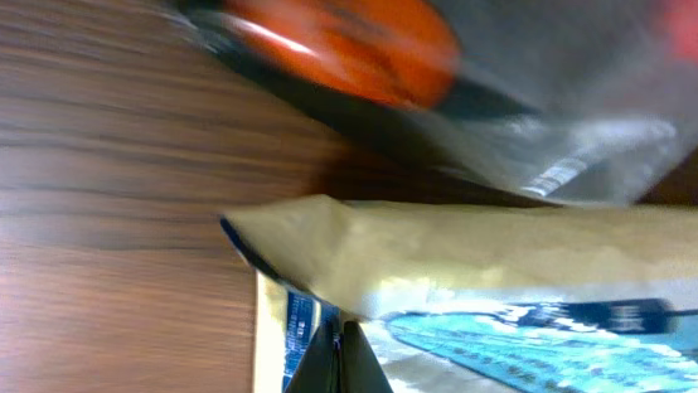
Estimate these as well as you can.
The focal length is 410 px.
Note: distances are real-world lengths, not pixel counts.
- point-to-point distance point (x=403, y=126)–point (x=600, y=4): 0.044 metres
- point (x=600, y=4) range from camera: 0.079 metres
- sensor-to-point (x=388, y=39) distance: 0.076 metres
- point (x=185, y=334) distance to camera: 0.099 metres
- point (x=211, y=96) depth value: 0.076 metres
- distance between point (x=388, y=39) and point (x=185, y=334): 0.082 metres
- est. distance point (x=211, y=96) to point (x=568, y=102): 0.073 metres
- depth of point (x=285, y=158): 0.083 metres
